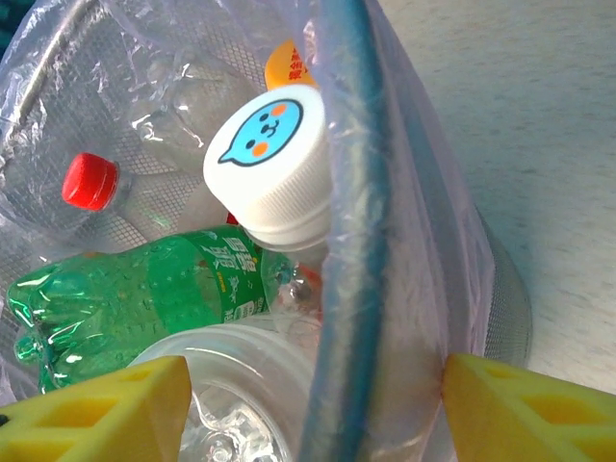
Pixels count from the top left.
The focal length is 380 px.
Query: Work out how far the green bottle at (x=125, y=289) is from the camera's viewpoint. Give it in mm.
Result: Approximately 148 millimeters.
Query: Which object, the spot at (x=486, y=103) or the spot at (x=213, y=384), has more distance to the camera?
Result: The spot at (x=486, y=103).
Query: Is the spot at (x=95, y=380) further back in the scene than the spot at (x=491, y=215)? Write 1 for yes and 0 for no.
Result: 0
